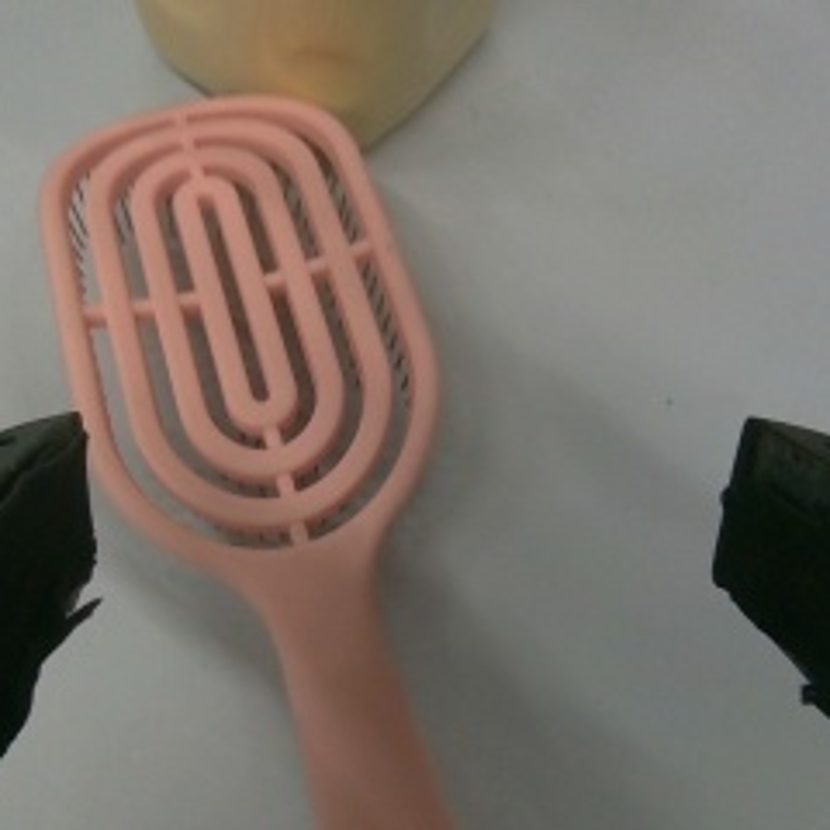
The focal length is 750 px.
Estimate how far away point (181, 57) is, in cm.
20.2
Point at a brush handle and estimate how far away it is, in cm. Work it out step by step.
Pixel: (371, 769)
Opposite edges: (296, 716), (402, 687)
Apparent span = sqrt((402 - 296)**2 + (716 - 687)**2) = 110 px
Actual span ~ 2.1 cm
Distance from the camera = focal length * actual span / apparent span = 750 * 2.1 / 110 = 14.3 cm
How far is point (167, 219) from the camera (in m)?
0.171
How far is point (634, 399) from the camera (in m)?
0.185
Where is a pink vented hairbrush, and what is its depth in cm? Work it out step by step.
Pixel: (250, 354)
Opposite edges: (125, 513), (430, 437)
Apparent span = sqrt((430 - 125)**2 + (513 - 437)**2) = 314 px
Actual span ~ 6.1 cm
Distance from the camera = focal length * actual span / apparent span = 750 * 6.1 / 314 = 14.6 cm
